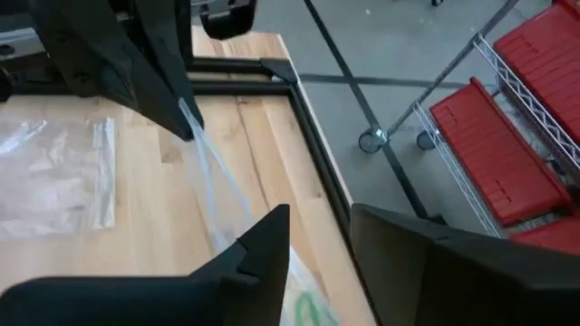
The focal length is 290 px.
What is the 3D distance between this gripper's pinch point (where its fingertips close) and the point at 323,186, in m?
0.36

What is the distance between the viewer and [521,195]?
38.88 inches

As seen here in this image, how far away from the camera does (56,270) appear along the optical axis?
298 millimetres

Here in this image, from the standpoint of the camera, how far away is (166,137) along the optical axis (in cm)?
42.1

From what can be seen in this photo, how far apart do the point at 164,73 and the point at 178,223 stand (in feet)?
0.86

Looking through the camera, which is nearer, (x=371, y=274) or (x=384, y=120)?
(x=371, y=274)

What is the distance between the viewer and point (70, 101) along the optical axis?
0.40 metres

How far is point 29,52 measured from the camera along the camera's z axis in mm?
140

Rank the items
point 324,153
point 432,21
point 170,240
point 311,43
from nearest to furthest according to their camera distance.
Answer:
1. point 170,240
2. point 324,153
3. point 311,43
4. point 432,21

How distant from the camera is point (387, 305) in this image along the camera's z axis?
0.253ft

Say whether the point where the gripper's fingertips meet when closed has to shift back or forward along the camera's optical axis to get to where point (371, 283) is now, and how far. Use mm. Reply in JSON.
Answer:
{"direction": "back", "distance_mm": 22}

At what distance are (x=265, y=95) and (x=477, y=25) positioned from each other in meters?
3.60

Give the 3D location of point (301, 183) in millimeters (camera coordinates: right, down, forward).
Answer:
(15, 28, 454)

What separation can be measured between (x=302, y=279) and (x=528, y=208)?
0.98m

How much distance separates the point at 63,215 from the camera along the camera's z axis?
0.33m

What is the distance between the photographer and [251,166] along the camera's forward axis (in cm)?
44.1

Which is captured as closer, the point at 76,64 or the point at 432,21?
the point at 76,64

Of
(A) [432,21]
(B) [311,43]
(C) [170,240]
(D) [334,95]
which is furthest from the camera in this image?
(A) [432,21]

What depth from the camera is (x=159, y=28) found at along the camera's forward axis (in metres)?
0.15

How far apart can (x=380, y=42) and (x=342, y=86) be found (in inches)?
30.77

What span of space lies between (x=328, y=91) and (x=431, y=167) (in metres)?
0.74

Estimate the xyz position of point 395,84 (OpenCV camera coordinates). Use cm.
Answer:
(72.5, -56.2, 204.7)

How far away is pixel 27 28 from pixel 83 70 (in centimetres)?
2.8

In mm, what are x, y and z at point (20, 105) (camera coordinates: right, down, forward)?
(-351, -77, 377)

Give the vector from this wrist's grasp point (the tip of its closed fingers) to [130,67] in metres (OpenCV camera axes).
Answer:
(-0.085, -0.063, 0.025)

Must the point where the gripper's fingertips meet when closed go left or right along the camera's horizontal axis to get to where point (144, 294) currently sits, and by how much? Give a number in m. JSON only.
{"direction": "left", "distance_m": 0.028}

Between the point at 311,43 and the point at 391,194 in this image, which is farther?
the point at 311,43
